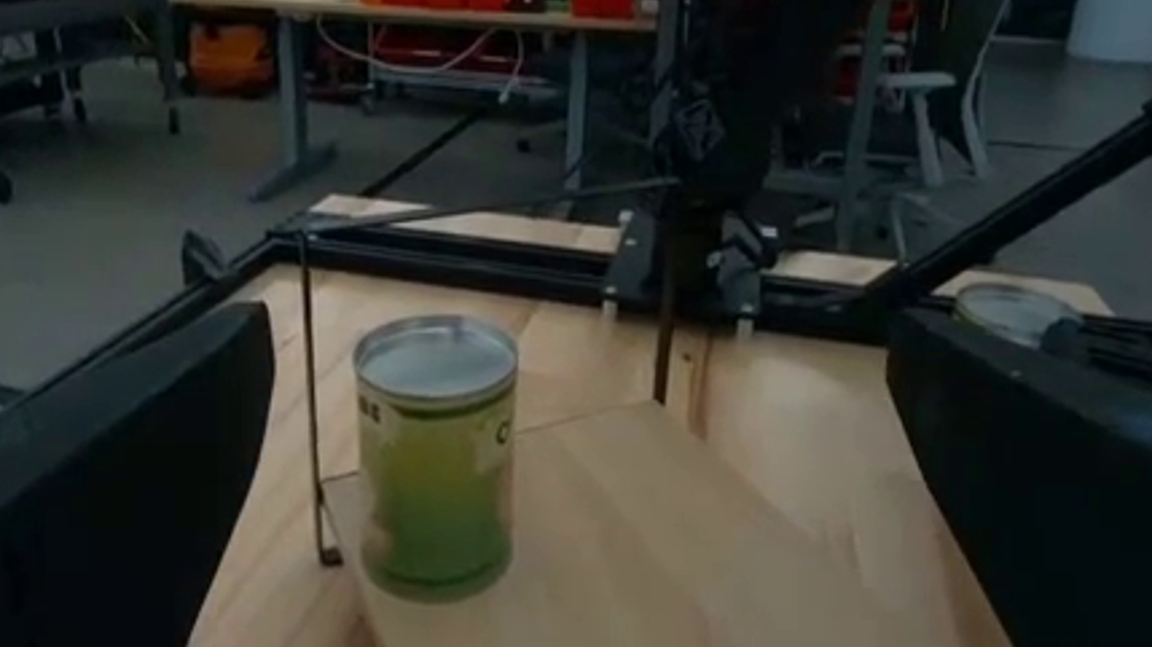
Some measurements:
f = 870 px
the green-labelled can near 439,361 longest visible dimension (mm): 115
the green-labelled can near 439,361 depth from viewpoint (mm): 350
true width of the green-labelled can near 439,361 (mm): 59
